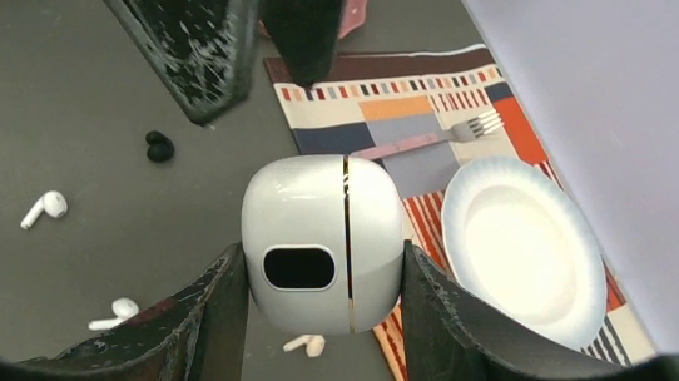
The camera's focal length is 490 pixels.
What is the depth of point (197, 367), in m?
0.083
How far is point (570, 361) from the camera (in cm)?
6.9
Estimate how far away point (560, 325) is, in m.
0.468
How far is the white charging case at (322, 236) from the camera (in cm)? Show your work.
Actual span: about 5.0 cm
Edges: (322, 156), (322, 334)
Span in pixels = 334 - 156 = 178 px
Distance from the camera = focal length * actual span / span in pixels = 490 * 5.0 / 178 = 13.8 cm
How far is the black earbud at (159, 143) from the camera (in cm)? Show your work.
Actual span: about 2.6 cm
Edges: (159, 131), (161, 162)
Span in pixels = sqrt((161 - 159)^2 + (162 - 131)^2) = 31 px
Distance from the camera = focal length * actual span / span in pixels = 490 * 2.6 / 31 = 41.1 cm
